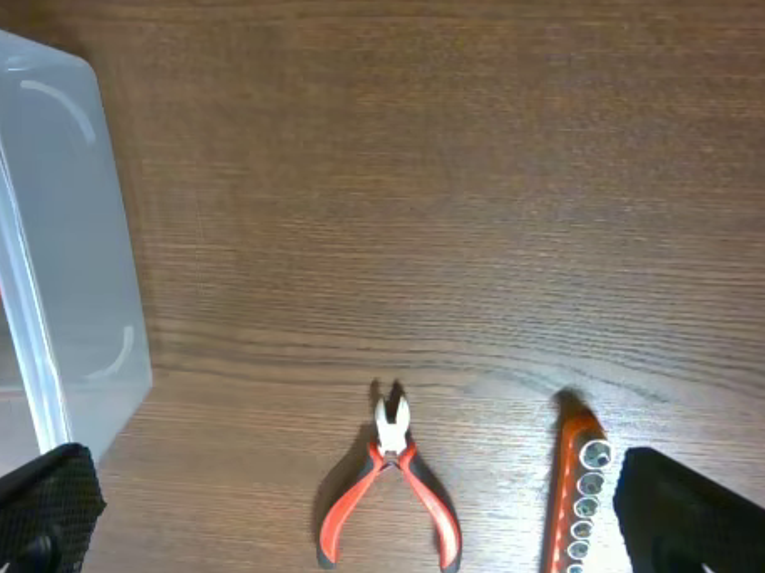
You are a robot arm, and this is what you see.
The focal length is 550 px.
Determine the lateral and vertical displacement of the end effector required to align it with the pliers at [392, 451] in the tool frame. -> 0.8 inches to the right and 4.9 inches down
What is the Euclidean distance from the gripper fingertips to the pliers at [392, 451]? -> 7.5 inches
